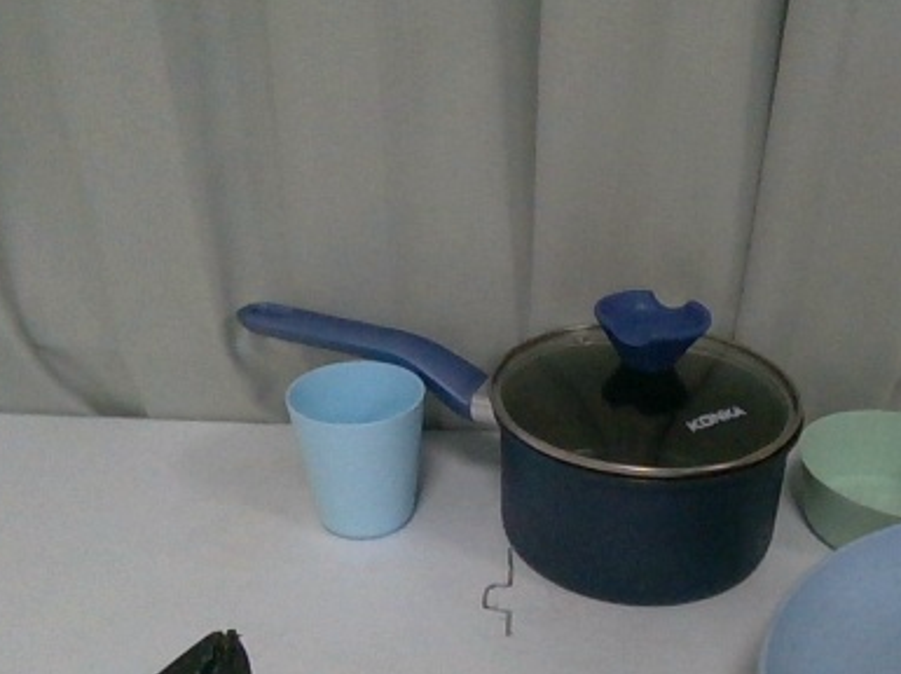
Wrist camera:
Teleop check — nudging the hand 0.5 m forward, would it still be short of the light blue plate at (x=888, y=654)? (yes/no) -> no
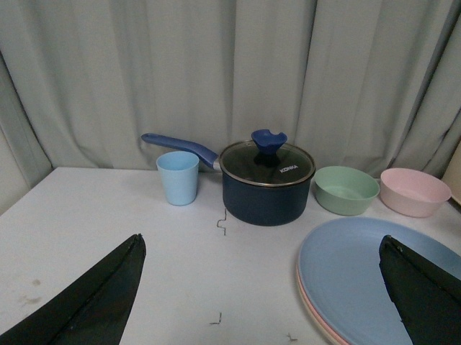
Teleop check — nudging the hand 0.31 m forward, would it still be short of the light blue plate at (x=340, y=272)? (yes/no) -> no
